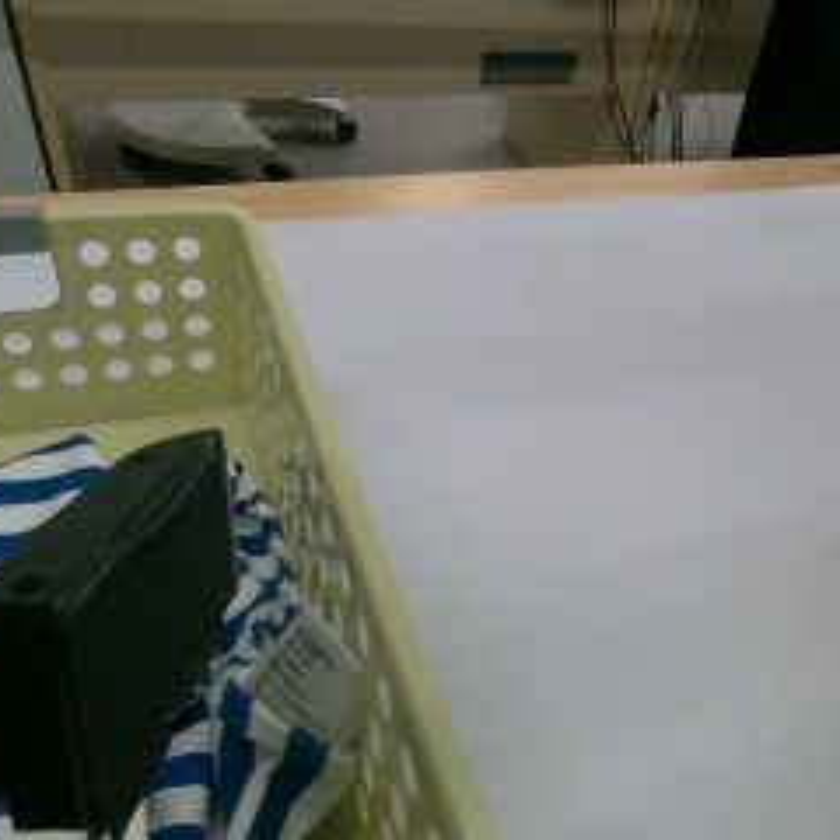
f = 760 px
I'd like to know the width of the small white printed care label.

2.4 cm

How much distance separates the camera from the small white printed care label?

16.8 cm

